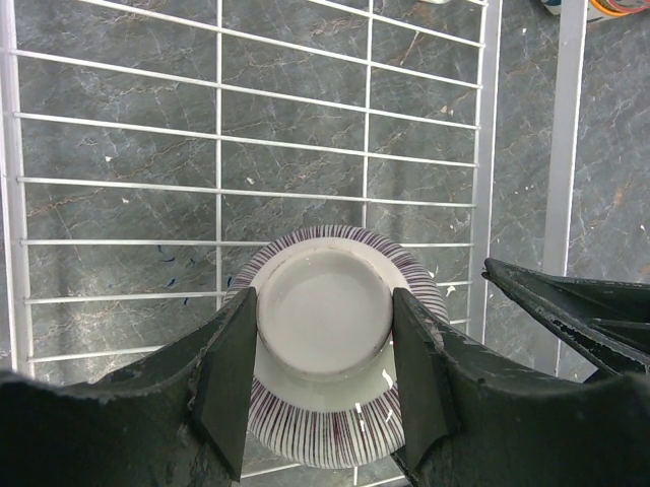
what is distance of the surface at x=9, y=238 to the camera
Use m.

The camera is 0.202 metres from the surface at x=9, y=238.

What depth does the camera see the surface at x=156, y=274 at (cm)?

Approximately 23.3 centimetres.

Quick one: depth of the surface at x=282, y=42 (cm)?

25.0 centimetres.

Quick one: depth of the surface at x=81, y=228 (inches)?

Around 8.5 inches.

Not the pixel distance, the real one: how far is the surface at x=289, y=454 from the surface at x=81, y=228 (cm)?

16.4 centimetres or so.

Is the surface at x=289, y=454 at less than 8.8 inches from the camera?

yes

